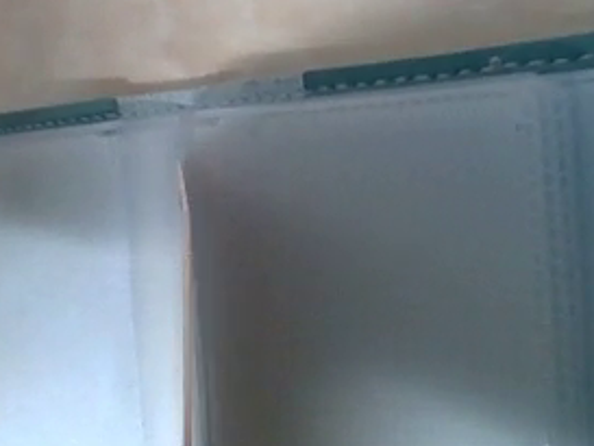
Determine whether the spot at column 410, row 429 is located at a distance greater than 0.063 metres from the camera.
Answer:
Yes.
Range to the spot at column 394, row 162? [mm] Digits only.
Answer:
114
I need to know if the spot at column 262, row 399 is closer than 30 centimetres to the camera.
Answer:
Yes.
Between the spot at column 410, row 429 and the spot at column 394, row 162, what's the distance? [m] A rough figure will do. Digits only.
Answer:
0.04
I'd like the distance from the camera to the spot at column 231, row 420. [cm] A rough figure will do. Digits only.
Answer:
14
